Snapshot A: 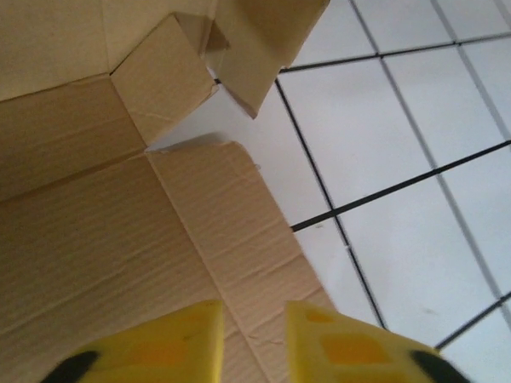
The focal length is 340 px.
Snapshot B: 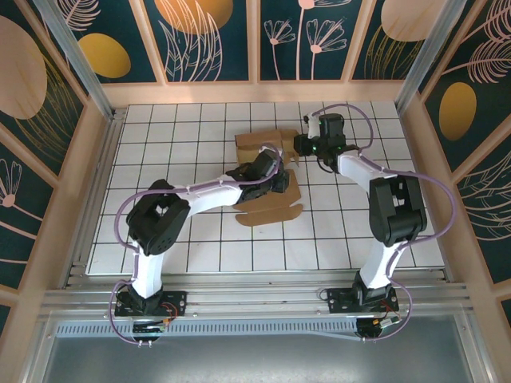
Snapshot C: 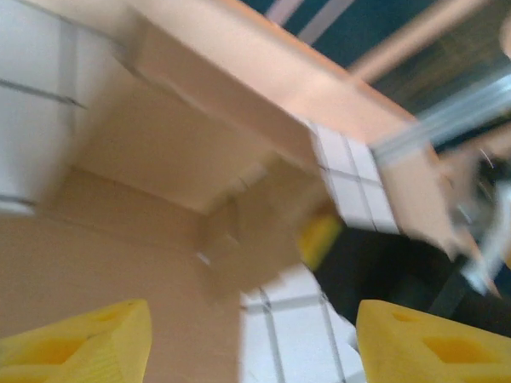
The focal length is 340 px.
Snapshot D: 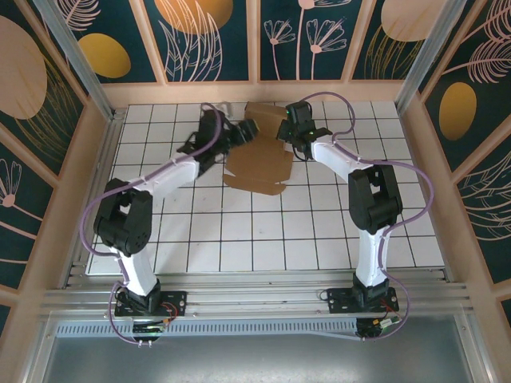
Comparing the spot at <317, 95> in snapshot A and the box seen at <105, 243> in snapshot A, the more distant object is the spot at <317, 95> in snapshot A.
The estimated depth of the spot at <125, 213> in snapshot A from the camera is 164 millimeters.
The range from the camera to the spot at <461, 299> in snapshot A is 224 millimeters.
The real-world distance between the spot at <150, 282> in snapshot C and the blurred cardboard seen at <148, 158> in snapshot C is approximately 105 millimeters.
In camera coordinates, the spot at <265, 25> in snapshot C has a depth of 388 millimeters.
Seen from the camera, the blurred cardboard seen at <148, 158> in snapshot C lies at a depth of 271 millimeters.
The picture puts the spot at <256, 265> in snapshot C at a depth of 275 millimeters.
